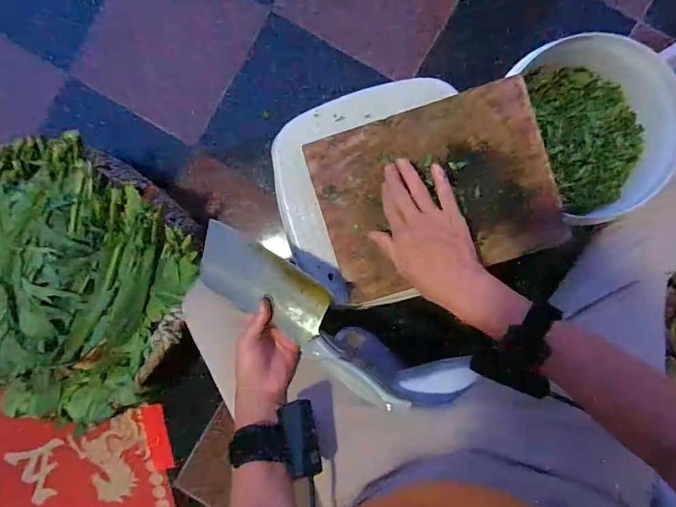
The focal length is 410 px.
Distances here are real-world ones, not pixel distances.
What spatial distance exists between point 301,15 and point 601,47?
445mm

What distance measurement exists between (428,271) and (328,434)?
215 millimetres

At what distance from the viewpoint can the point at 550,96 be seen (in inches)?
22.97

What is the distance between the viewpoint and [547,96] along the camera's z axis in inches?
23.08

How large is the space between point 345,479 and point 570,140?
20.37 inches

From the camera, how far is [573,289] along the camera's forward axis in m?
0.509

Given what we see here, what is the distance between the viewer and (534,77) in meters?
0.598

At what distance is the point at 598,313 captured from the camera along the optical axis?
1.595ft

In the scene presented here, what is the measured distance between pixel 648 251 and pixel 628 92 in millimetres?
247

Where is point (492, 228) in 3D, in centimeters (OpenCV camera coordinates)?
(17.8, -2.9, 46.9)

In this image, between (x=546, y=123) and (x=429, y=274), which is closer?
(x=429, y=274)

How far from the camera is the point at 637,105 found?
578 mm

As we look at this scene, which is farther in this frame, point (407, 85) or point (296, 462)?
point (407, 85)

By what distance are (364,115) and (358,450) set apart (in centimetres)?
38.4

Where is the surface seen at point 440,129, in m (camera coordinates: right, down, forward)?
(0.119, -0.145, 0.476)

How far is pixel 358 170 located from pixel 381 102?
8.4 centimetres

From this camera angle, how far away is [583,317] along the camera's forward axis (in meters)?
0.489

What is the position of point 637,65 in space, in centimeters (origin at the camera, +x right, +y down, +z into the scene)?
(41.0, -25.8, 55.9)

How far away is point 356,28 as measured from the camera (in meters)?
0.702

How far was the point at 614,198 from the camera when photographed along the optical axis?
0.567 meters

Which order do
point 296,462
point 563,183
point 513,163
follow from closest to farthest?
point 296,462
point 513,163
point 563,183

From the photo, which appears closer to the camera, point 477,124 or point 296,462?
point 296,462

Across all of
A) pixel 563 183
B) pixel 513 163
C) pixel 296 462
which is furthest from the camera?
pixel 563 183
